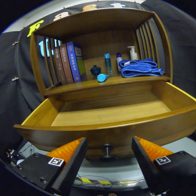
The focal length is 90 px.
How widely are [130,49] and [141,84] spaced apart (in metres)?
0.274

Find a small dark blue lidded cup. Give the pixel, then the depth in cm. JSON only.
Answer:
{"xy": [95, 70], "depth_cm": 52.1}

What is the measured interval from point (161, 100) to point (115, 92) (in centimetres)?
22.4

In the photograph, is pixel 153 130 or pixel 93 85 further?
pixel 93 85

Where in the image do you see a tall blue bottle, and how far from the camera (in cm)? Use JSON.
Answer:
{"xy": [108, 63], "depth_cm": 50.8}

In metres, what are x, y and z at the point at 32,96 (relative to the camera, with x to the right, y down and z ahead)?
(-0.921, -0.031, 1.077)

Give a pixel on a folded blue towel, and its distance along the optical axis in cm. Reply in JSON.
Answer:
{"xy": [140, 67], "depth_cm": 31.9}

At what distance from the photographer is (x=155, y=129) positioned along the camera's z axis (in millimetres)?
131

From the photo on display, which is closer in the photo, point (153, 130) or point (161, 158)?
point (161, 158)

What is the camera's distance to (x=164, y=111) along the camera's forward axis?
0.277 meters

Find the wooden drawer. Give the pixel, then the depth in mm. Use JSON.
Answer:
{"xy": [113, 129], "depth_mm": 136}

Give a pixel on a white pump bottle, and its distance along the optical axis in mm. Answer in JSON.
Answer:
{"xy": [133, 53], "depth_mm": 468}

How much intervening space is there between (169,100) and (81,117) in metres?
0.349

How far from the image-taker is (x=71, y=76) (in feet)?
1.657

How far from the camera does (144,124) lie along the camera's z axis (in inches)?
5.03

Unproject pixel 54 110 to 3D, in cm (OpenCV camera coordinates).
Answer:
(-20.4, 6.3, 39.8)

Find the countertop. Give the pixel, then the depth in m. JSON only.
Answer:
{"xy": [107, 82], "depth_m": 0.330}

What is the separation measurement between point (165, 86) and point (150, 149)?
300 mm

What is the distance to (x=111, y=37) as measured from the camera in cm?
50.5

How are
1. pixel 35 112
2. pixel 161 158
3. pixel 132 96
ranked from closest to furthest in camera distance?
pixel 161 158 < pixel 35 112 < pixel 132 96

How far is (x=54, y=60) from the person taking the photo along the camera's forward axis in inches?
18.47

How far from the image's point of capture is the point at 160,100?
0.346 meters

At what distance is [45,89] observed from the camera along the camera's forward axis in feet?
1.242
